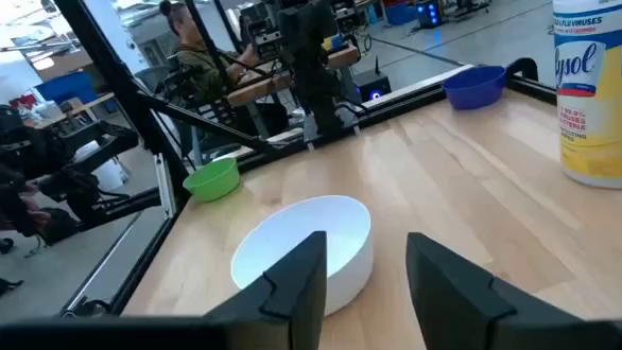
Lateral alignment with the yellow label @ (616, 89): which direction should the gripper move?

right

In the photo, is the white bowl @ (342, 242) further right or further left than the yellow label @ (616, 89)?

left

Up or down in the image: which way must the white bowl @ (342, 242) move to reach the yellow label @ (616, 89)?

up

